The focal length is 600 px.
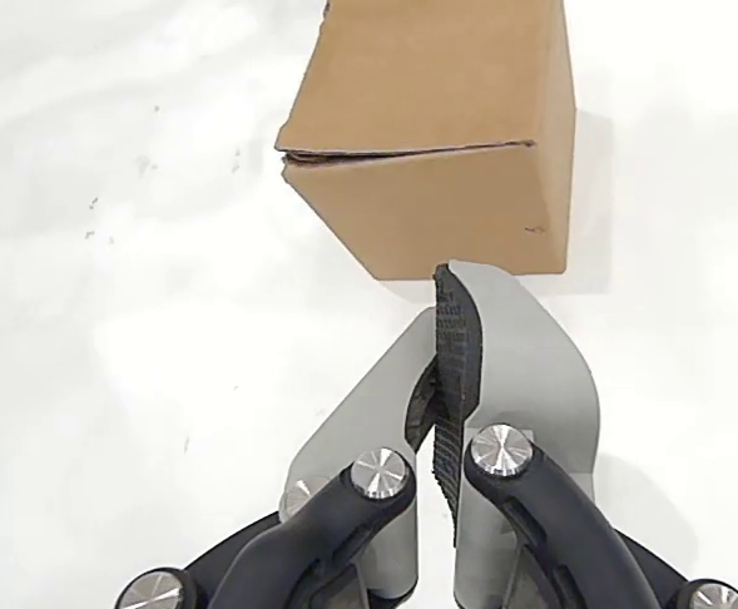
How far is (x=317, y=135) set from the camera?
0.186 meters

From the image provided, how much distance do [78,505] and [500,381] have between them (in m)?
0.248

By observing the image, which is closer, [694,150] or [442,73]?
[442,73]

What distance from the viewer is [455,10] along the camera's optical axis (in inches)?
7.43

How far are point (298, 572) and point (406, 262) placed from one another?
0.169m

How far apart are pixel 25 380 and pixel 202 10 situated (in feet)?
0.793

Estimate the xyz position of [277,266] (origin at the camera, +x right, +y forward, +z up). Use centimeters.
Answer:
(-4.5, 28.4, 1.6)

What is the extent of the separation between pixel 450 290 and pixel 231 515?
173 millimetres

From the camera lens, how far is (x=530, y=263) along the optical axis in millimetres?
218

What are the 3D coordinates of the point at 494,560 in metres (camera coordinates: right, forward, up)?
(0.015, 0.078, -0.035)

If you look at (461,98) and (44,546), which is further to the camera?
(44,546)

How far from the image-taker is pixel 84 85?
40.9cm

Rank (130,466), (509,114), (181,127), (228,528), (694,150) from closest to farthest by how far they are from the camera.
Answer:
(509,114) < (694,150) < (228,528) < (130,466) < (181,127)

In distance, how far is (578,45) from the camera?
262 mm

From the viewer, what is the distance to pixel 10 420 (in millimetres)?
315

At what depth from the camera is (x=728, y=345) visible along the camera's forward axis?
0.188 meters

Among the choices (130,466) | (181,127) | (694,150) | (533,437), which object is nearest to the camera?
(533,437)

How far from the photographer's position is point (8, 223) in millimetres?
381

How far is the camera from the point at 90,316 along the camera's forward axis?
0.321 metres

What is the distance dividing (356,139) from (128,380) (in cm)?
17.7

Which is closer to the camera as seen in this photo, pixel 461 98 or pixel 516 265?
pixel 461 98

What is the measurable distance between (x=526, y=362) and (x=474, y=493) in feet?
0.076

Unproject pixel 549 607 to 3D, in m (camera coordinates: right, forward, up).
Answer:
(0.020, 0.069, -0.036)
